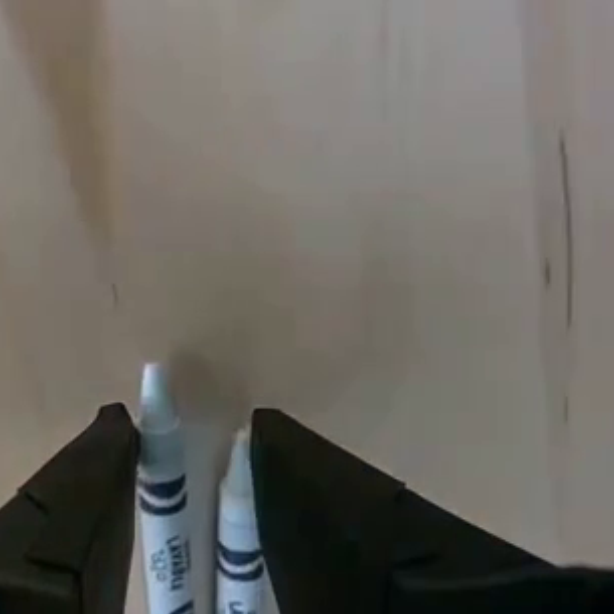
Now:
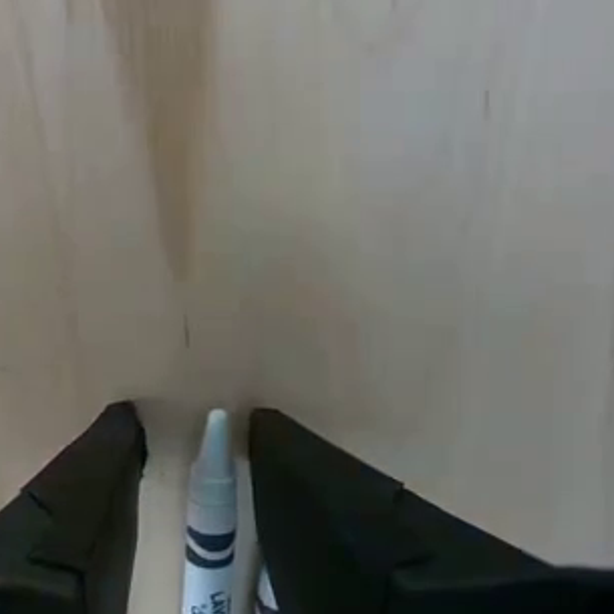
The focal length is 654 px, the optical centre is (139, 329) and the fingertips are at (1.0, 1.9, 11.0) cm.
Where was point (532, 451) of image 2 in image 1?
[470, 382]
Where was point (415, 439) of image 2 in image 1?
[354, 385]
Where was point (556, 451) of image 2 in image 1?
[494, 379]
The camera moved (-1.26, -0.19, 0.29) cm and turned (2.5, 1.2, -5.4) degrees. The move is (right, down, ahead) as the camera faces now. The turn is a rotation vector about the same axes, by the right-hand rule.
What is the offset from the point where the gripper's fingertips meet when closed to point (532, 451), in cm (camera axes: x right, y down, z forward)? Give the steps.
Same point in image 1: (470, 382)
Lens distortion: small
With the camera's turn undone = (470, 382) rotated by (-2.5, -1.2, 5.4) degrees = (447, 440)
Shift in x = 447 - 532 = -85 px
Pixels from centre = 447 - 139 = 308 px
Depth = (focal length * move right - pixels from centre * move ahead) / shift = (654 * (-1.26) - 308 * 0.29) / (-85) = (-824.04 - 89.32) / (-85) = -913.36 / (-85) = 10.7 cm
Right of the camera = (x - centre x) * depth / focal length = (532 - 139) * 10.7 / 654 = 6.4 cm
Down from the camera = (y - centre y) * depth / focal length = (451 - 329) * 10.7 / 654 = 2.0 cm
Offset = (right, down, depth) - fingertips = (6.4, 2.0, 10.7) - (1.0, 1.9, 11.0) = (5.4, 0.1, -0.3) cm
If I closed now, would that point be between the fingertips? no
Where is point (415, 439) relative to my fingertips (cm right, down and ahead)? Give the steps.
Same point in image 1: (354, 385)
Lens distortion: small
With the camera's turn undone = (354, 385) rotated by (-2.5, -1.2, 5.4) degrees = (333, 433)
Shift in x = 333 - 415 = -82 px
Pixels from centre = 333 - 139 = 194 px
Depth = (focal length * move right - pixels from centre * move ahead) / shift = (654 * (-1.26) - 194 * 0.29) / (-82) = (-824.04 - 56.26) / (-82) = -880.3 / (-82) = 10.7 cm
Right of the camera = (x - centre x) * depth / focal length = (415 - 139) * 10.7 / 654 = 4.5 cm
Down from the camera = (y - centre y) * depth / focal length = (439 - 329) * 10.7 / 654 = 1.8 cm
Offset = (right, down, depth) - fingertips = (4.5, 1.8, 10.7) - (1.0, 1.9, 11.0) = (3.5, -0.1, -0.3) cm
If I closed now, would that point be between the fingertips? maybe
